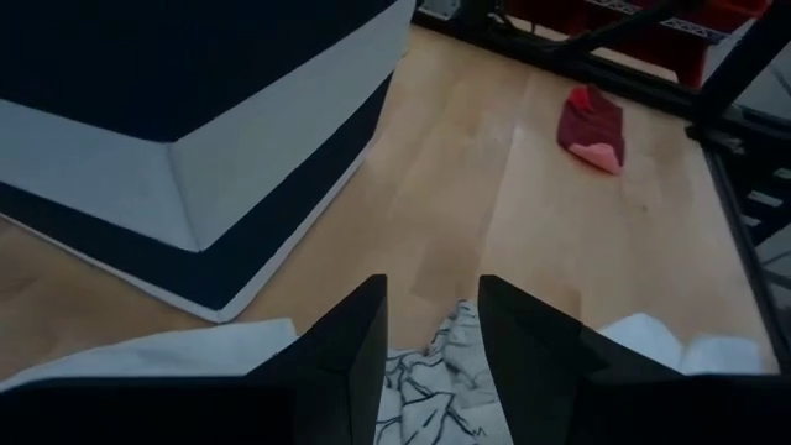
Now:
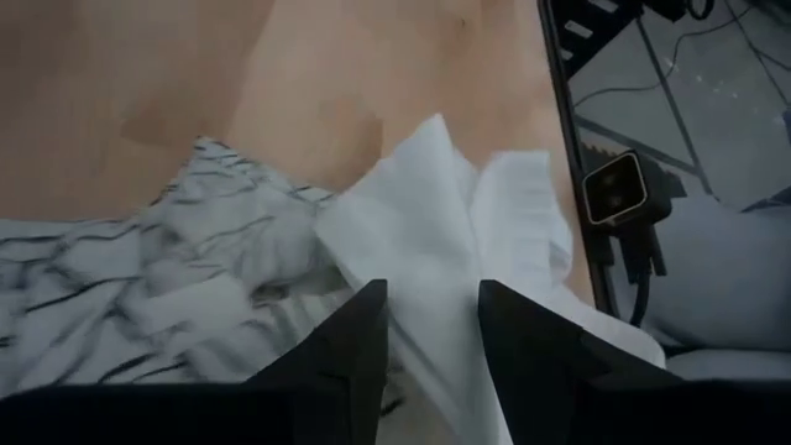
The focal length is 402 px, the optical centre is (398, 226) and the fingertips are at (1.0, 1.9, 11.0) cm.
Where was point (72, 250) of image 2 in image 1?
[413, 369]
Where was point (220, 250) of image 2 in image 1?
[490, 383]
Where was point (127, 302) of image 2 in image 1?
[454, 409]
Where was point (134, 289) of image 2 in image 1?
[455, 401]
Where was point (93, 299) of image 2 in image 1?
[436, 403]
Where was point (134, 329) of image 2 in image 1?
[460, 427]
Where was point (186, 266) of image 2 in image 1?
[475, 391]
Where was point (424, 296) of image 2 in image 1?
out of view
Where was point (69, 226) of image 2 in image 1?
[396, 352]
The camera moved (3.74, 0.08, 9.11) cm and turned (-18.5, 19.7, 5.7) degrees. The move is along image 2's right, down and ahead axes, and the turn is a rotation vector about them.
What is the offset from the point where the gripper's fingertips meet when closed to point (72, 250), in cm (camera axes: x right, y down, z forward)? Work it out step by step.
Match in image 1: (413, 369)
Lens distortion: small
Corrected for the turn = (413, 369) rotated by (18.5, -19.7, -5.7) degrees = (281, 240)
Shift in x = 281 - 72 = 209 px
Pixels from centre = 281 - 398 = -117 px
Depth = (focal length * move right - pixels from centre * move ahead) / shift = (402 * 3.74 - (-117) * 9.11) / 209 = (1503.48 - (-1065.87)) / 209 = 2569.35 / 209 = 12.3 cm
Right of the camera = (x - centre x) * depth / focal length = (72 - 398) * 12.3 / 402 = -10.0 cm
Down from the camera = (y - centre y) * depth / focal length = (250 - 226) * 12.3 / 402 = 0.7 cm
From the fingertips = (right, down, depth) - fingertips = (-10.0, 0.7, 12.3) - (1.0, 1.9, 11.0) = (-11.0, -1.2, 1.3) cm
Between the fingers? no
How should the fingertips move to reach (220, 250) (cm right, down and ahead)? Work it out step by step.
Match in image 1: (490, 383)
Lens distortion: small
Corrected for the turn = (490, 383) rotated by (18.5, -19.7, -5.7) degrees = (355, 241)
Shift in x = 355 - 220 = 135 px
Pixels from centre = 355 - 398 = -43 px
Depth = (focal length * move right - pixels from centre * move ahead) / shift = (402 * 3.74 - (-43) * 9.11) / 135 = (1503.48 - (-391.73)) / 135 = 1895.21 / 135 = 14.0 cm
Right of the camera = (x - centre x) * depth / focal length = (220 - 398) * 14.0 / 402 = -6.2 cm
Down from the camera = (y - centre y) * depth / focal length = (250 - 226) * 14.0 / 402 = 0.8 cm
From the fingertips = (right, down, depth) - fingertips = (-6.2, 0.8, 14.0) - (1.0, 1.9, 11.0) = (-7.2, -1.1, 3.0) cm
Between the fingers? no
